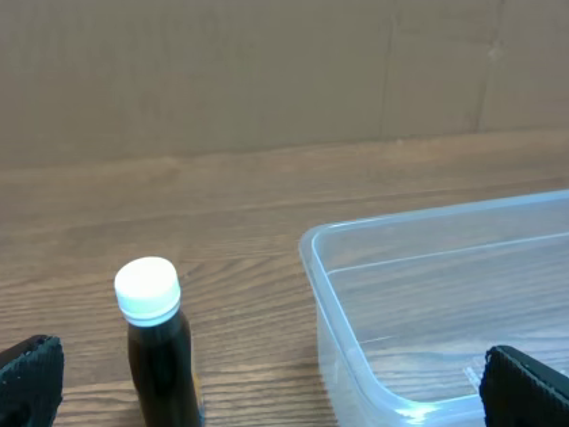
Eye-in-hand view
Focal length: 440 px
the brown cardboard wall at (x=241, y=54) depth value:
0.56 meters.
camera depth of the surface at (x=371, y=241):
0.28 meters.
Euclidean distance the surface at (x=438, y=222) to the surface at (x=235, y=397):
0.17 meters.
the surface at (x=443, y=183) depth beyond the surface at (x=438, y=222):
0.24 meters.
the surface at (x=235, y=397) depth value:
0.28 meters.
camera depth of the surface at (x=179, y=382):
0.22 meters.
